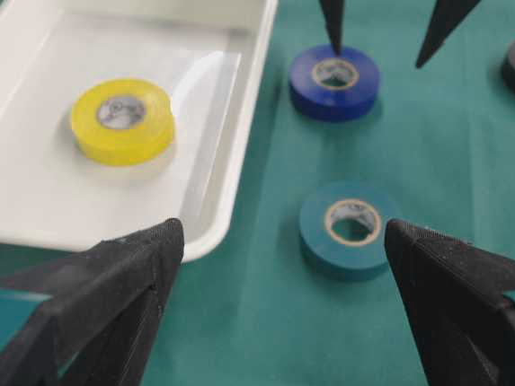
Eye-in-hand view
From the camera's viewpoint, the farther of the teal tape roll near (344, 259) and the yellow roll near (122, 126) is the yellow roll.
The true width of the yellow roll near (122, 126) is 70 mm.
